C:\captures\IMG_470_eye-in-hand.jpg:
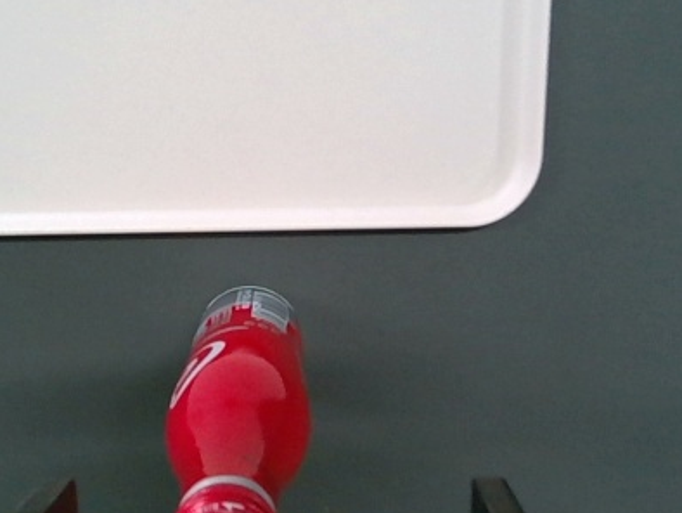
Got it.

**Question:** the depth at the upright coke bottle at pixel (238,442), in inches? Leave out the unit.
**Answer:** 7.8

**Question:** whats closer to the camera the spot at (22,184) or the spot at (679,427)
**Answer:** spot at (22,184)

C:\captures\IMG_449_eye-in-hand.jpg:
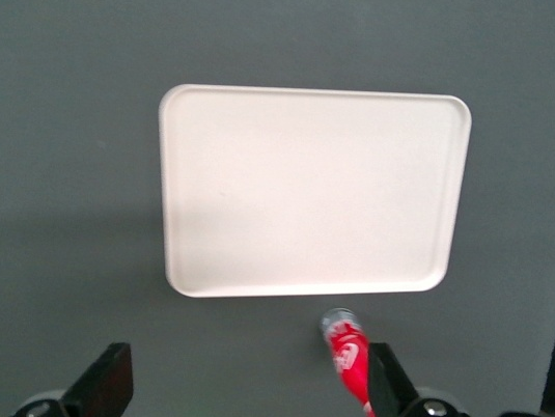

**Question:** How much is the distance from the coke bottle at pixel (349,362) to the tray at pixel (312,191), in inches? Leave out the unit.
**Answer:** 8.3

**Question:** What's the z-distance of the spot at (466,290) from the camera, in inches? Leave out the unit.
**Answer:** 23.2

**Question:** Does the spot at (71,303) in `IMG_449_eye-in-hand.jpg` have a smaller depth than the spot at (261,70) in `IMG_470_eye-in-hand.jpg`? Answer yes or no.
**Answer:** No

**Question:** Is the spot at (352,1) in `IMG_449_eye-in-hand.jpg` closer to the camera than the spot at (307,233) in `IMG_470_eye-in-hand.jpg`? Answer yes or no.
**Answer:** No

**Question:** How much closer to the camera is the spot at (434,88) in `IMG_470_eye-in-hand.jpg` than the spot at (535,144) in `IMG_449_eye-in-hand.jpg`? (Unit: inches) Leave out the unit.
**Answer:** 8.4

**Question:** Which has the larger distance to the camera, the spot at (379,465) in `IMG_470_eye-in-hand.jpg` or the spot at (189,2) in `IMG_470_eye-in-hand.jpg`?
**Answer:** spot at (379,465) in `IMG_470_eye-in-hand.jpg`

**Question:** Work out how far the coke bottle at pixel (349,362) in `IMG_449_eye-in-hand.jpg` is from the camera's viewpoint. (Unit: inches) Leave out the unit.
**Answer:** 18.3

